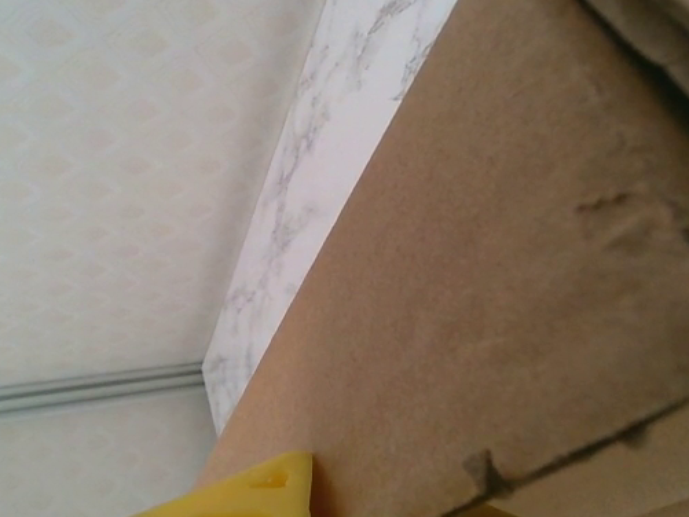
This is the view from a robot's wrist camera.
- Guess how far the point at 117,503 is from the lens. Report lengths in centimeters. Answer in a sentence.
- The picture puts the point at 117,503 at a depth of 71cm.
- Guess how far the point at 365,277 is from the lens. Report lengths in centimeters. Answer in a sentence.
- The picture puts the point at 365,277 at a depth of 9cm.
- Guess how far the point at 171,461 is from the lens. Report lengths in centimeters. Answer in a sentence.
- The picture puts the point at 171,461 at a depth of 78cm.
